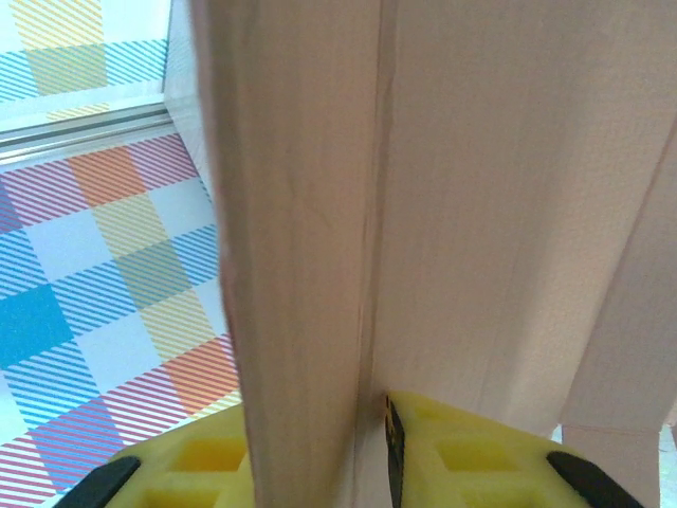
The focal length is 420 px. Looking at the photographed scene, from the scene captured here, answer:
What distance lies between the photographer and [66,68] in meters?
0.53

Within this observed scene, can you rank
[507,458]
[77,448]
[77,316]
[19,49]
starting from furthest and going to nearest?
[77,316] > [77,448] > [19,49] > [507,458]

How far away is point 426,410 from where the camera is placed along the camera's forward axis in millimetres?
79

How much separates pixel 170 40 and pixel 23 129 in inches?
10.11

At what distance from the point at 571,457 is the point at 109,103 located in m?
0.73

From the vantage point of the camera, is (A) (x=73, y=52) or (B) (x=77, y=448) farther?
(B) (x=77, y=448)

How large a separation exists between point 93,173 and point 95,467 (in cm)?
42.6

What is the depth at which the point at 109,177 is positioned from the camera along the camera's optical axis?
25.70 inches

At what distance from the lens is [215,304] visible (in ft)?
2.20

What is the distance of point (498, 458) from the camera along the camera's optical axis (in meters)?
0.07

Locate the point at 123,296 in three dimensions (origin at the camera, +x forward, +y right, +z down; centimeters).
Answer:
(61.6, -31.4, 6.2)

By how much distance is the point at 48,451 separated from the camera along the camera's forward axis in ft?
1.74

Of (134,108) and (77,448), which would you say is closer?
(77,448)

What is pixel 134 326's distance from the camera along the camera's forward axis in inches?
24.12

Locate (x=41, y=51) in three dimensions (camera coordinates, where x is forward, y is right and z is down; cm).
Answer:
(48.7, -34.5, -24.1)

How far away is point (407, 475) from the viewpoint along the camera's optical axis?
6.5 cm

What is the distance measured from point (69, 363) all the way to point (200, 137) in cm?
36.3

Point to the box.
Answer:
(487, 191)
